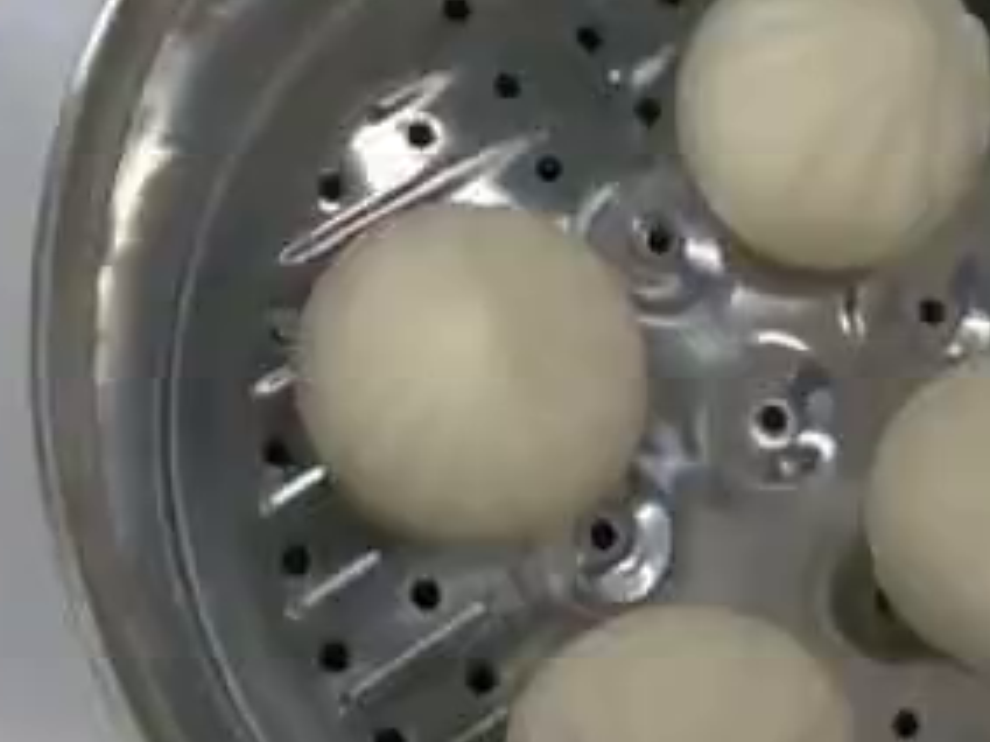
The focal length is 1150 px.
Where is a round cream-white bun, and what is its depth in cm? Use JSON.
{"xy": [474, 376], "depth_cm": 22.3}
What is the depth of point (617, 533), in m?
0.270
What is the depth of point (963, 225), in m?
0.290
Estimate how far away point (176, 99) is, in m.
0.217
